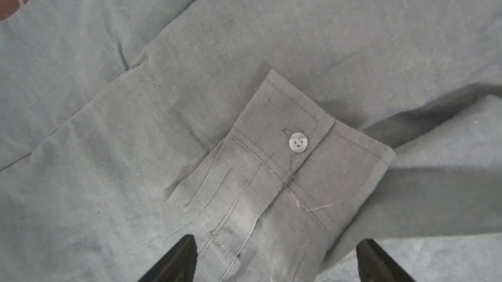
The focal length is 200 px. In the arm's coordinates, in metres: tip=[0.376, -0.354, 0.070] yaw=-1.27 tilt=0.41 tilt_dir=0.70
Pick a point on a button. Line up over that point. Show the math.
Button: pixel (298, 139)
Going straight down, the gripper lands at: (283, 214)
Gap right in the picture: about 0.009 m
Gap up in the picture: about 0.043 m
Picture right, in the arm's axes = (cos(yaw), sin(yaw)) = (cos(-1.27), sin(-1.27)) = (0.296, -0.955)
Picture up, in the arm's axes = (-sin(yaw), cos(yaw)) = (0.955, 0.296)
Move = gap right * picture right + gap up * picture up = 0.009 * (0.296, -0.955) + 0.043 * (0.955, 0.296) = (0.044, 0.004) m
New position = tip + move = (0.376, -0.354) + (0.044, 0.004) = (0.420, -0.350) m
Distance to move = sqrt(0.044^2 + 0.004^2) = 0.044 m
Lined up before moving (within 0.02 m)? 0.044 >= 0.02, so no
